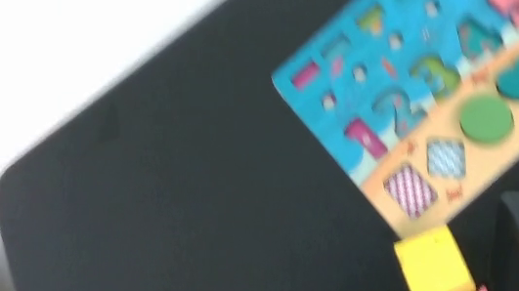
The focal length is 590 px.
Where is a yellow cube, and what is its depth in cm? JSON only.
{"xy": [434, 267], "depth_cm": 36.2}
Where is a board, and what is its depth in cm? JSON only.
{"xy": [390, 44], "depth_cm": 49.5}
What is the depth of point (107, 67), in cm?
57.3
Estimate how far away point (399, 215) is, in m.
0.417
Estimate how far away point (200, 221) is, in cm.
46.9
